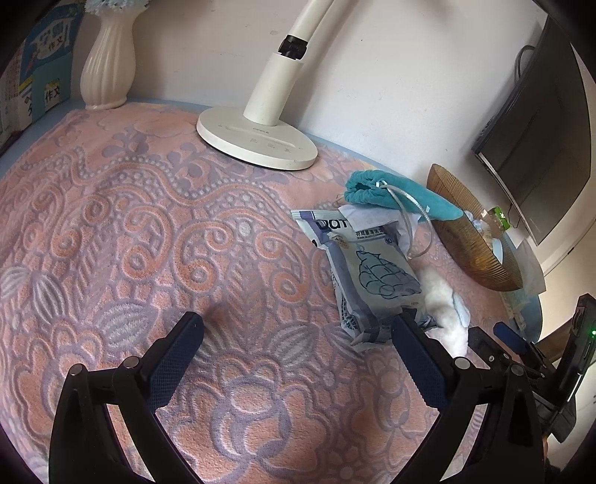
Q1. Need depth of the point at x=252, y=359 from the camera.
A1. Somewhere near 11.3 centimeters.

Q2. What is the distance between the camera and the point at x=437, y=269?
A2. 25.5 centimeters from the camera.

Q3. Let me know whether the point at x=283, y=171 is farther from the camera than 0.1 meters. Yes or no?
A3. Yes

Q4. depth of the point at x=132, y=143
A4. Depth: 16.3 centimeters.

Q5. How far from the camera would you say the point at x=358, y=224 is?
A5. It's 17.7 centimeters away.

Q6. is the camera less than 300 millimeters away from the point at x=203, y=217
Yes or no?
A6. Yes

